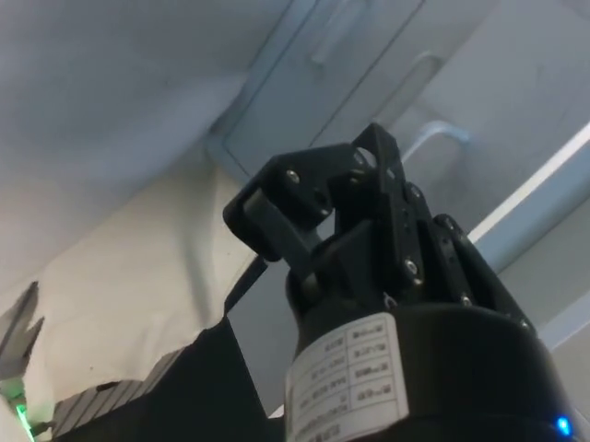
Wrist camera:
Seen from the camera, the spot at (x=522, y=260) lies at a depth of 41.1 centimeters.
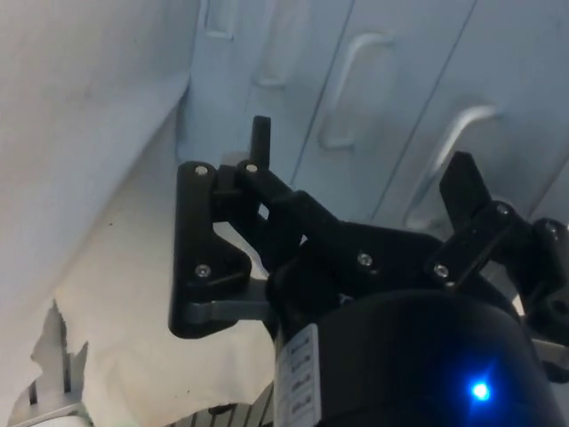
Seen from the camera, the spot at (x=107, y=395) lies at a depth of 67.5 centimeters.
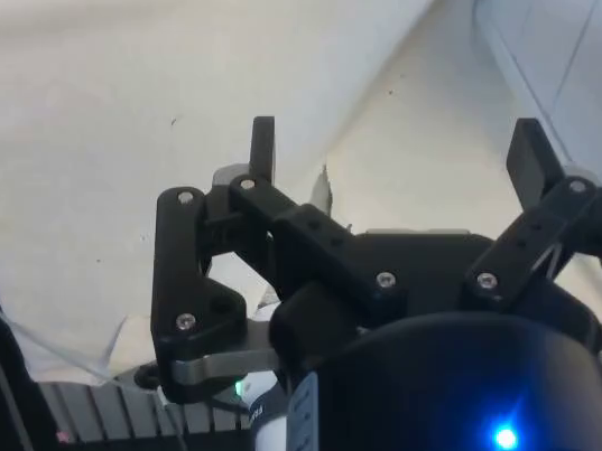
Seen from the camera, the spot at (x=274, y=110) lies at a depth of 62.9 centimeters.
